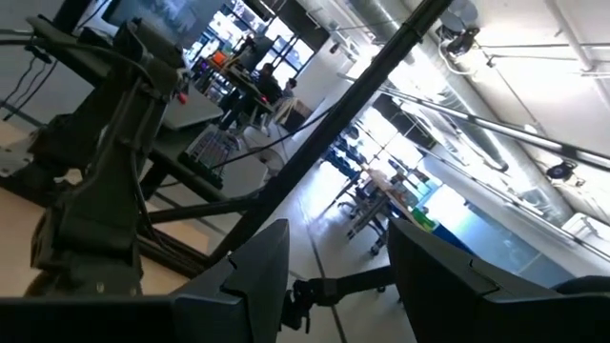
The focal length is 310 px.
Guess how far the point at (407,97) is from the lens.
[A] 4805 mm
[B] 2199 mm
A
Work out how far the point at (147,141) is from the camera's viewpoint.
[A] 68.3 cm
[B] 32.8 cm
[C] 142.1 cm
B
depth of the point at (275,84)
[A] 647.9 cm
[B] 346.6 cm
B
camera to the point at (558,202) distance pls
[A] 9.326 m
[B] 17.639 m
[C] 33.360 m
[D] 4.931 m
D
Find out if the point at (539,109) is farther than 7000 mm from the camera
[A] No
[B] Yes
A
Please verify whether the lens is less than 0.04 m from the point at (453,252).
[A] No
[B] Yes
A
